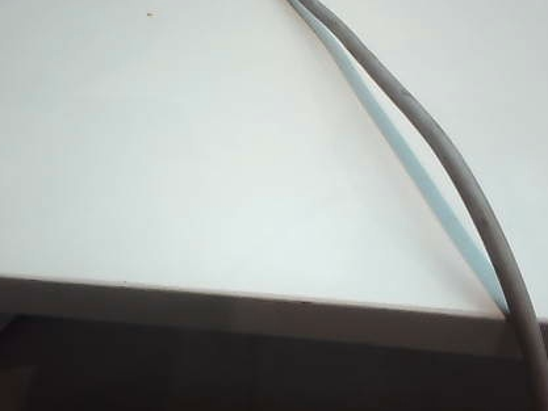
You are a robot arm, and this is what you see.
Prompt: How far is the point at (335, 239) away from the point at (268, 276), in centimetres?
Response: 3 centimetres.

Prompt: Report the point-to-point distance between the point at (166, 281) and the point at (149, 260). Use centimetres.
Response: 1 centimetre.

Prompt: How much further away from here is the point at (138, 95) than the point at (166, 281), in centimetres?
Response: 7 centimetres.

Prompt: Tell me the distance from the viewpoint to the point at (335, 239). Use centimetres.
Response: 21 centimetres.

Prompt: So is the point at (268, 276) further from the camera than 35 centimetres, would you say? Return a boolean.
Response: False

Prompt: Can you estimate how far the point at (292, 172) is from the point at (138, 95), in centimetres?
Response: 9 centimetres.

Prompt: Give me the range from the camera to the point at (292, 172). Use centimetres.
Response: 23 centimetres.

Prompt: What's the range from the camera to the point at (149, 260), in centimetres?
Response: 21 centimetres.

